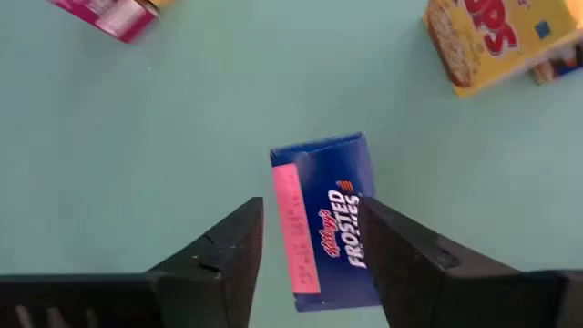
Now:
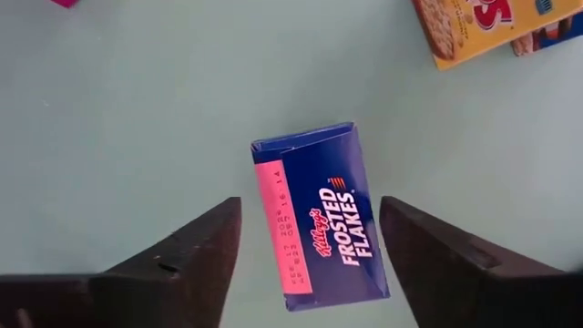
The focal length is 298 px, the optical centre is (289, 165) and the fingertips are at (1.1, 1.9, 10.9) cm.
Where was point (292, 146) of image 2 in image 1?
[305, 151]
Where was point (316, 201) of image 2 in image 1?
[326, 202]
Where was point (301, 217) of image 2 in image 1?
[311, 217]
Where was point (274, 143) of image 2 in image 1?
[290, 148]
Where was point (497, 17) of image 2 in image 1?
[504, 44]
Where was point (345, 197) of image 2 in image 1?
[353, 199]
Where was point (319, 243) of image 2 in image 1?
[327, 243]
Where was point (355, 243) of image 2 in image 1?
[361, 245]
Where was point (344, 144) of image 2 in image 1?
[352, 150]
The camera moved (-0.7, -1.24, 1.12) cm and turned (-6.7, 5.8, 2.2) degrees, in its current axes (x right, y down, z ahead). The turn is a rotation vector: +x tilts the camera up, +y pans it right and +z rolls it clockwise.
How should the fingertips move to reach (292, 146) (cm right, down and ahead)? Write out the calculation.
Match in image 1: (305, 151)
Lens distortion: small
Corrected for the turn = (305, 151) rotated by (6.7, -5.8, -2.2) degrees = (274, 116)
Disparity in y = 116 - 146 = -30 px
Pixels from centre = 116 - 165 = -49 px
Depth = (focal length · move down - pixels from centre · move ahead) / disparity = (298 · (-1.24) - (-49) · 1.12) / (-30) = (-369.52 - (-54.88)) / (-30) = -314.64 / (-30) = 10.5 cm
Right of the camera = (x - centre x) · depth / focal length = (292 - 289) · 10.5 / 298 = 0.1 cm
Down from the camera = (y - centre y) · depth / focal length = (146 - 165) · 10.5 / 298 = -0.7 cm
From the fingertips = (right, down, depth) - fingertips = (0.1, -0.7, 10.5) - (1.1, 1.9, 10.9) = (-1.0, -2.6, -0.4) cm
Between the fingers? no
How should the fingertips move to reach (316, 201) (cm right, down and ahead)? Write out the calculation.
Match in image 1: (326, 202)
Lens distortion: small
Corrected for the turn = (326, 202) rotated by (6.7, -5.8, -2.2) degrees = (296, 166)
Disparity in y = 166 - 201 = -35 px
Pixels from centre = 166 - 165 = 1 px
Depth = (focal length · move down - pixels from centre · move ahead) / disparity = (298 · (-1.24) - 1 · 1.12) / (-35) = (-369.52 - 1.12) / (-35) = -370.64 / (-35) = 10.6 cm
Right of the camera = (x - centre x) · depth / focal length = (316 - 289) · 10.6 / 298 = 1.0 cm
Down from the camera = (y - centre y) · depth / focal length = (201 - 165) · 10.6 / 298 = 1.3 cm
From the fingertips = (right, down, depth) - fingertips = (1.0, 1.3, 10.6) - (1.1, 1.9, 10.9) = (-0.1, -0.6, -0.3) cm
Between the fingers? yes
